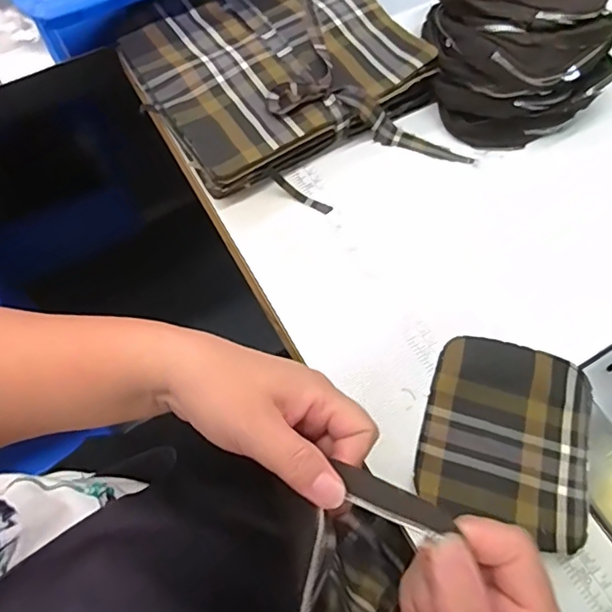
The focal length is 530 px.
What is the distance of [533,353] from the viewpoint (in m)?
0.420

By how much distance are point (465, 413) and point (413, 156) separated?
24.0 centimetres

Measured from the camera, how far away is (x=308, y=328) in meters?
0.440

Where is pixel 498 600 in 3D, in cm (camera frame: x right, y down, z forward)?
(8.5, 13.0, 25.0)

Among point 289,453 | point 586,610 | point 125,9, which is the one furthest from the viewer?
point 125,9

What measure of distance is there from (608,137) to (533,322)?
8.62 inches

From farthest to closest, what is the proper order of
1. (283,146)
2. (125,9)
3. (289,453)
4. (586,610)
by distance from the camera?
(125,9) → (283,146) → (586,610) → (289,453)

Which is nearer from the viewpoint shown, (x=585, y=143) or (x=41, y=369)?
(x=41, y=369)

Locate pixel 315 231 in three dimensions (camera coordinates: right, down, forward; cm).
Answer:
(0.8, -6.6, 46.5)

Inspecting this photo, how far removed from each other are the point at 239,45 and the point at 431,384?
355 mm

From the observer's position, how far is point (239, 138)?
455 mm

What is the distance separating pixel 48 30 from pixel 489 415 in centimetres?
51.9

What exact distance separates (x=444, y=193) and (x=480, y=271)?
82mm

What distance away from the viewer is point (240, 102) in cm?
47.0

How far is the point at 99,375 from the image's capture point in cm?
30.2

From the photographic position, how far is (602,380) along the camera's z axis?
1.376 feet

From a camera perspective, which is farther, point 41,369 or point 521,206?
point 521,206

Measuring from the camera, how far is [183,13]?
1.668 ft

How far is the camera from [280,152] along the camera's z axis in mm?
457

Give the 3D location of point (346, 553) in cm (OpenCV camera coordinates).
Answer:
(2.6, 16.1, 36.4)

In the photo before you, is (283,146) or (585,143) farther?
(585,143)

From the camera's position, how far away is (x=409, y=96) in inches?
19.76

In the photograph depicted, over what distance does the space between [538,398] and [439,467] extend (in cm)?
9.2
